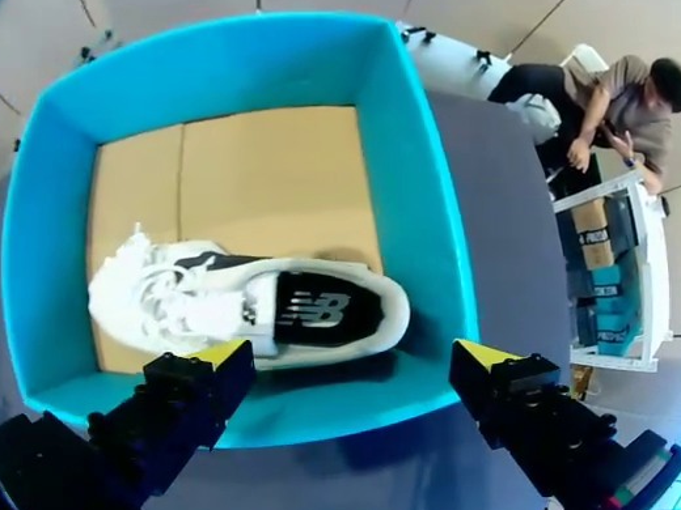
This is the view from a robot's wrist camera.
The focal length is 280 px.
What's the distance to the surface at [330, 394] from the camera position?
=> Maybe 6.9 inches.
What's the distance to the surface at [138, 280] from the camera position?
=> Maybe 6.3 inches.
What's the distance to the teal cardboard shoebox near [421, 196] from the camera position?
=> Maybe 7.3 inches.
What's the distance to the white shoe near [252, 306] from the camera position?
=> Maybe 6.3 inches.
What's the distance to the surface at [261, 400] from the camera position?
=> Maybe 6.7 inches.
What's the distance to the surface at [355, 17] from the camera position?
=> Maybe 6.6 inches.
